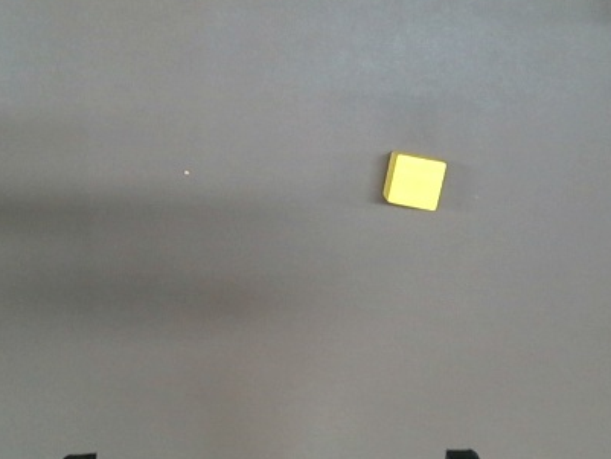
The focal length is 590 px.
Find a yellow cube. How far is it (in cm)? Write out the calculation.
Pixel: (415, 177)
Opposite edges: (388, 176), (441, 187)
Span in pixels = √((441 − 388)² + (187 − 176)²) = 54 px
Physical span ≈ 5.4 cm
Distance = focal length × physical span ÷ span in pixels = 590 × 5.4 ÷ 54 = 59.0 cm
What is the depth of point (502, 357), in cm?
67.4
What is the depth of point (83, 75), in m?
0.612
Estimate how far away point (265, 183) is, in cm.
63.4
